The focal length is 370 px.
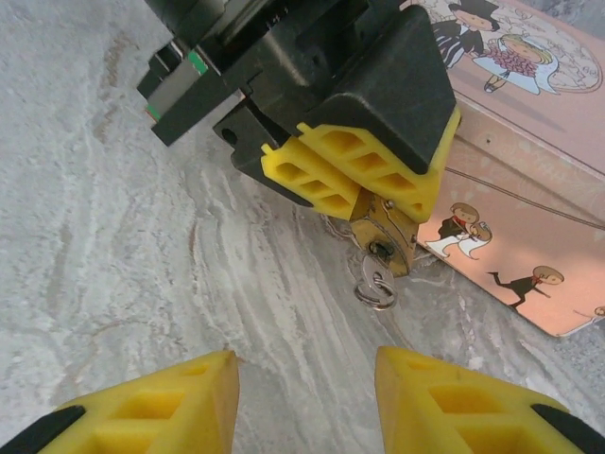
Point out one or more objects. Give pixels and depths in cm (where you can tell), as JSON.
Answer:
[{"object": "worktop", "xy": [114, 237], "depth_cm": 17.3}, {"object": "pink tin", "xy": [529, 218], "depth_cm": 17.0}, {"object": "padlock", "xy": [387, 241], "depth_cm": 13.0}, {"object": "small ring", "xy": [375, 292]}]

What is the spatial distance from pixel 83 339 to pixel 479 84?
0.666 feet

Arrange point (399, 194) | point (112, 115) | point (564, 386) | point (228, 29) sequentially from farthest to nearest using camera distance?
point (112, 115) > point (564, 386) > point (399, 194) > point (228, 29)

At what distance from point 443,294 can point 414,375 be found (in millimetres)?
134

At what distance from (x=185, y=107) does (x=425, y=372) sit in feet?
0.325

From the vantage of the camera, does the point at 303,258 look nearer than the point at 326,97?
No

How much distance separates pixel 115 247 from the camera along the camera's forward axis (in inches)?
6.68

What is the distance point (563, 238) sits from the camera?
0.543 feet

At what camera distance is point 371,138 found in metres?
0.101

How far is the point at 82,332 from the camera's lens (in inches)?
5.68

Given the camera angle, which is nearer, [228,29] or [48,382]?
[228,29]

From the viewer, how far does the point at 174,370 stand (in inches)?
3.12

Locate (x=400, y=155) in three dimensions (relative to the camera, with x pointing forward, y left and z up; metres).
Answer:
(0.105, -0.027, 0.020)

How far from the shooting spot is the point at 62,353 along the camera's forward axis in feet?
0.454

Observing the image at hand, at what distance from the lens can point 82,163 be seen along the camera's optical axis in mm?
194

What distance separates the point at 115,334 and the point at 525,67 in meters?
0.235

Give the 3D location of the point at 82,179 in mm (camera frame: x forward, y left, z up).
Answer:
(188, 114, 24)

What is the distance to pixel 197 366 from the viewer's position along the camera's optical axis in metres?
0.082
